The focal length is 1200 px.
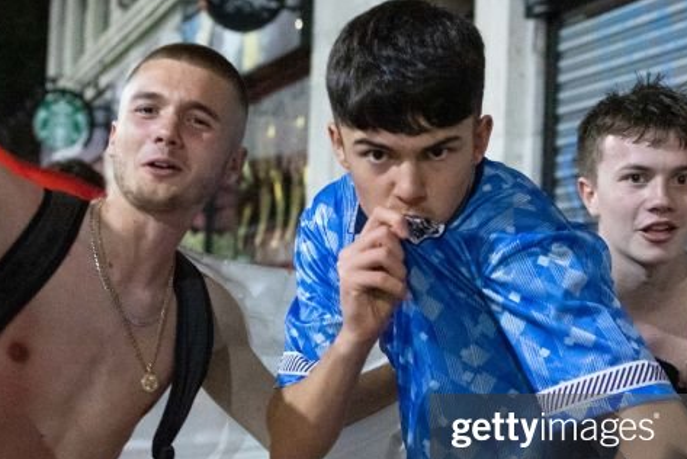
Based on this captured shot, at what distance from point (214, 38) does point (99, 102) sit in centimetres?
836

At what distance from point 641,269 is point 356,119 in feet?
5.25

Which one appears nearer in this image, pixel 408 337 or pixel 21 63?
pixel 408 337

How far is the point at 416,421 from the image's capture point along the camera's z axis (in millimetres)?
2038

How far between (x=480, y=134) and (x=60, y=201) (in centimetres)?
97

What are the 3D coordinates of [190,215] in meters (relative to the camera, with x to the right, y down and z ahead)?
(-0.34, -0.03, 2.67)

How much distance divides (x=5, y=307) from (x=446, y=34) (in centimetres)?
106

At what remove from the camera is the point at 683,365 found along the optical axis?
3.17m

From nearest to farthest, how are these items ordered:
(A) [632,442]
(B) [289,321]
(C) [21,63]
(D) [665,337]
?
(A) [632,442]
(B) [289,321]
(D) [665,337]
(C) [21,63]

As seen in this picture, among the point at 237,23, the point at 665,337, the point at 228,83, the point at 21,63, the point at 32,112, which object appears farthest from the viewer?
the point at 21,63

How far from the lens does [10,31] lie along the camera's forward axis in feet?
98.2

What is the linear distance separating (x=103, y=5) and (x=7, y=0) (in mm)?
8547

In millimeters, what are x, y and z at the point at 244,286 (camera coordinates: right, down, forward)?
(-258, 150, 3126)

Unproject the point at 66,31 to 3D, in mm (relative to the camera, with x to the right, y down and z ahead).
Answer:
(-6395, -4561, 27634)

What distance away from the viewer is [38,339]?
249 cm

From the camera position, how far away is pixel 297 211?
12.4m

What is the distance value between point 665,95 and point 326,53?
7710mm

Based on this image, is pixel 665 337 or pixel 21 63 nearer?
pixel 665 337

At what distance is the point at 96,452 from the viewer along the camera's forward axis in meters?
2.56

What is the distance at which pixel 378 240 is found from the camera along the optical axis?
1.85 m

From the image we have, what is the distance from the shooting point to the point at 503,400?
6.34 ft

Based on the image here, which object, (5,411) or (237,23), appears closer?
(5,411)

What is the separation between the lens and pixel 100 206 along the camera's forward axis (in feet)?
8.82
